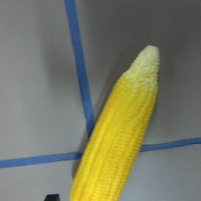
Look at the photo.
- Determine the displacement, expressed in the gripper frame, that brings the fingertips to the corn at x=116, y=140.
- 0.5 inches left; 0.7 inches up; 3.2 inches forward
